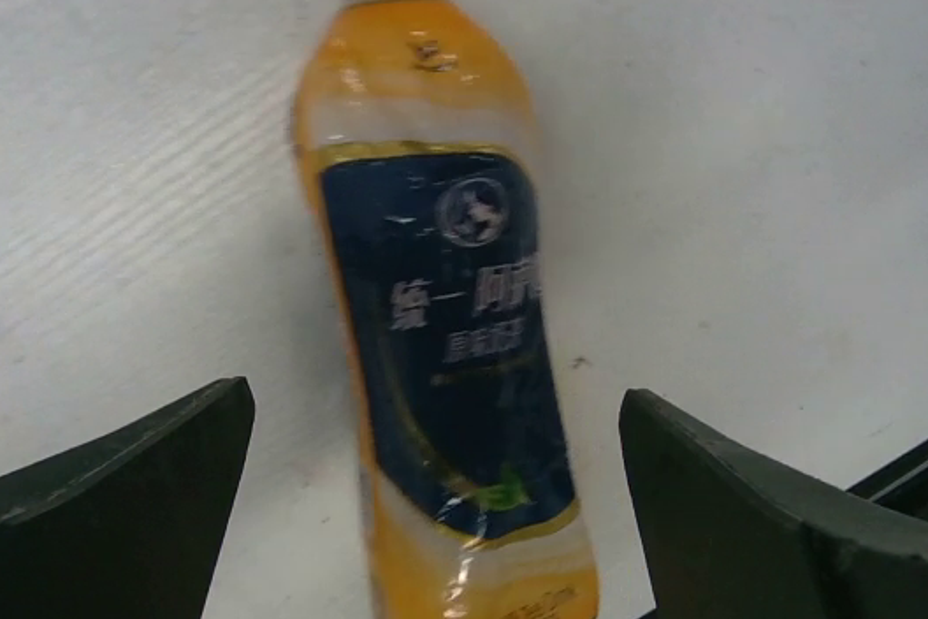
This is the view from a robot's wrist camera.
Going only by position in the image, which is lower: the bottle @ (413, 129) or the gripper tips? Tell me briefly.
In the image, the gripper tips appear lower than the bottle @ (413, 129).
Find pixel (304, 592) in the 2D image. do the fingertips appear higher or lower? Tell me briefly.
The fingertips are higher in the 2D image.
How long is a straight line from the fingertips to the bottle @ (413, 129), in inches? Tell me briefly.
The distance separating the bottle @ (413, 129) from the fingertips is 2.5 inches.
